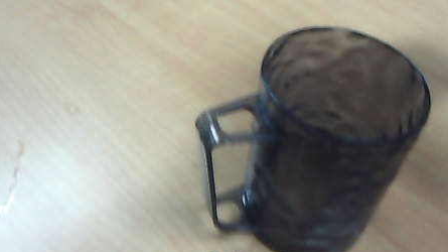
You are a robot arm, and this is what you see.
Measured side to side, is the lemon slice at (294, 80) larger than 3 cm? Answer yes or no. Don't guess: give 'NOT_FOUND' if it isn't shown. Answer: NOT_FOUND
